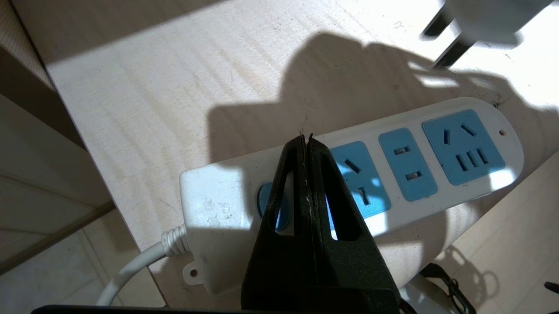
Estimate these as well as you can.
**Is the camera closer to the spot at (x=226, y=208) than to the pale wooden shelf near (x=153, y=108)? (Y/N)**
Y.

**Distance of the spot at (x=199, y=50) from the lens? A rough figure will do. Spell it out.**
Nineteen centimetres.

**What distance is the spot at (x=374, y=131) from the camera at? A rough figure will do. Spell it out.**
Fifteen centimetres.

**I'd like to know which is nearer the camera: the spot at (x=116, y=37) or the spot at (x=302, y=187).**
The spot at (x=302, y=187).

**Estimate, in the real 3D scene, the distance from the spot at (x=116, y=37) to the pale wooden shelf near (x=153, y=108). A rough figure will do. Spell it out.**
Six centimetres.

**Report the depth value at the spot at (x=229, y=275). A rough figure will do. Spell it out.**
Twelve centimetres.

